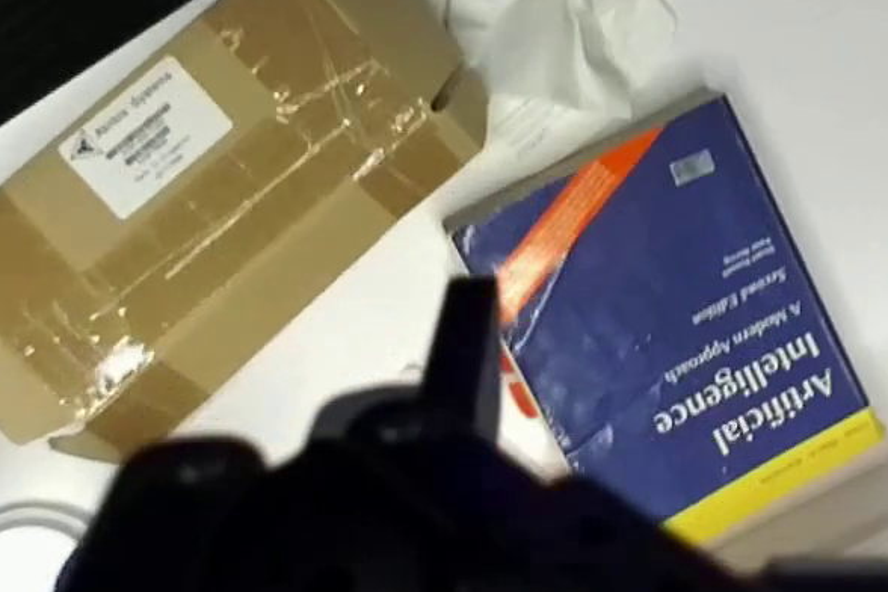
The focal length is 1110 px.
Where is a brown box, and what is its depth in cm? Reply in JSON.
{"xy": [215, 204], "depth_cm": 57.3}
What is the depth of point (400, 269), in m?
0.65
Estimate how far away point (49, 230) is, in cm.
56.7
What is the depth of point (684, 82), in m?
0.68
